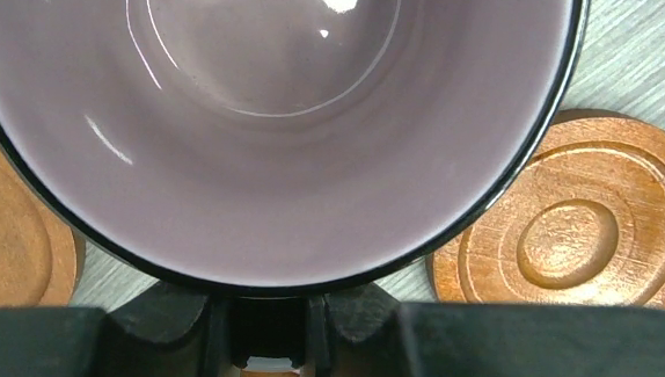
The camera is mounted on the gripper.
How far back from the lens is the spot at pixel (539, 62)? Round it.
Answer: 8cm
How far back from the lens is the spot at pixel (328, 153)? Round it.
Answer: 12cm
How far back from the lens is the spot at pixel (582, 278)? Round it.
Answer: 22cm
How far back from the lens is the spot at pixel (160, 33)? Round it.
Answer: 15cm
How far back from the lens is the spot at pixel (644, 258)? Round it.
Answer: 22cm
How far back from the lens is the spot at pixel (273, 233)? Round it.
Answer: 9cm
